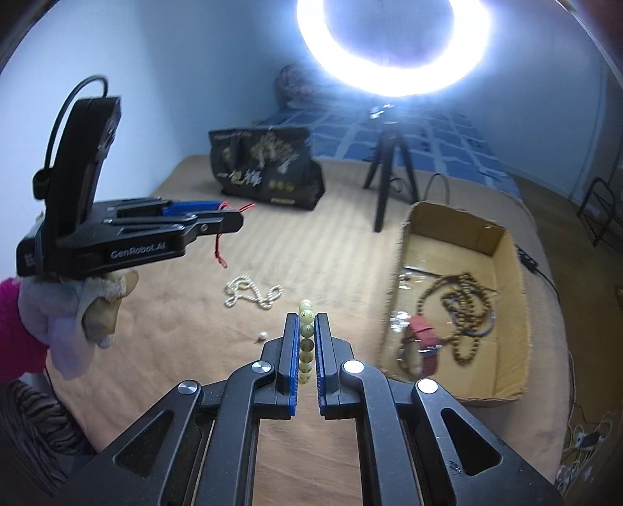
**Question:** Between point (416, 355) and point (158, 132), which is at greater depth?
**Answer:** point (158, 132)

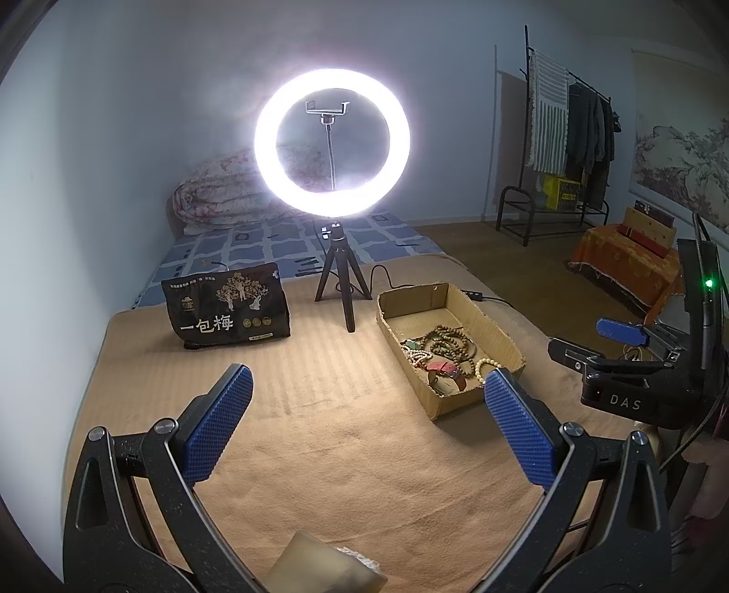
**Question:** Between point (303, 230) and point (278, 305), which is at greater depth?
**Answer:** point (303, 230)

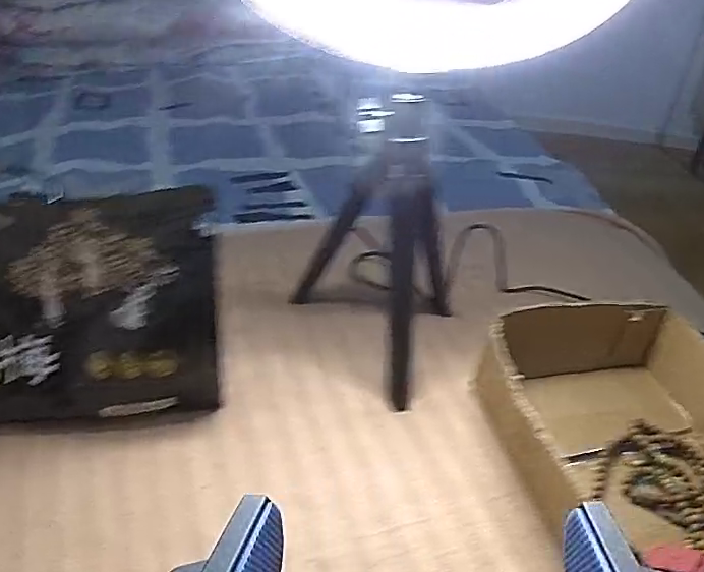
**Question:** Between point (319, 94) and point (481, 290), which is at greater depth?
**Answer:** point (319, 94)

